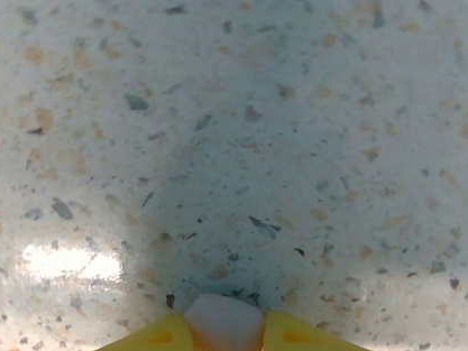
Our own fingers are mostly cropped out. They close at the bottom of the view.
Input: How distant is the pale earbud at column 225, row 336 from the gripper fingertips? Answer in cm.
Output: Looks like 0.7 cm.
